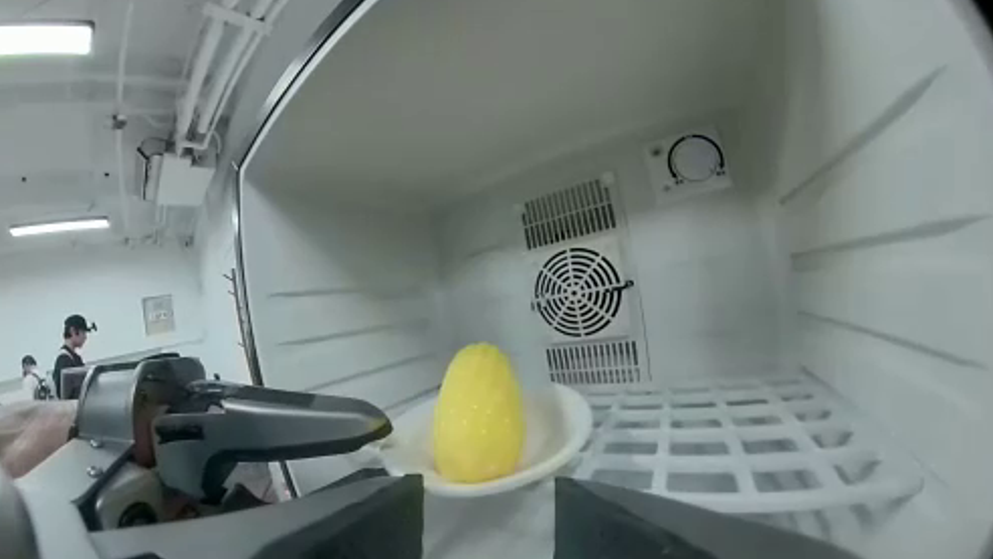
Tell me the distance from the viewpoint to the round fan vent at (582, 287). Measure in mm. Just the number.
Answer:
271
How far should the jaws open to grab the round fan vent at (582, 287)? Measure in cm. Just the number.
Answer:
8.1
